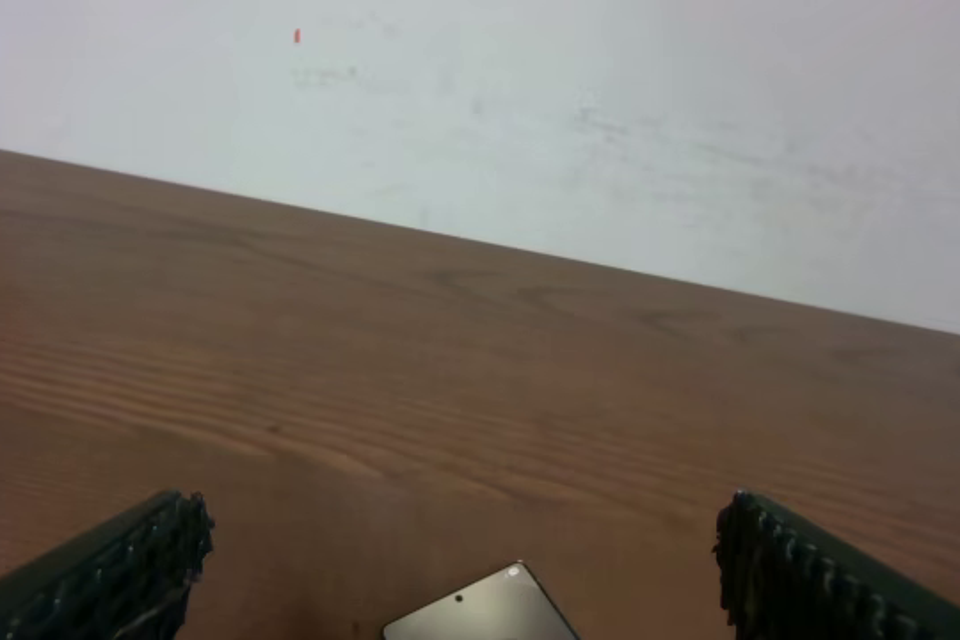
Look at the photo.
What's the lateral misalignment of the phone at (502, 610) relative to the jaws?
right: 1.7 cm

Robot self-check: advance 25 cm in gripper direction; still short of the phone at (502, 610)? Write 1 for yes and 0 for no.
0

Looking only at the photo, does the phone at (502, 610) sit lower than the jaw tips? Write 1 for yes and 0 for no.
1

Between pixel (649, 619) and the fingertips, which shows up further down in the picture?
pixel (649, 619)

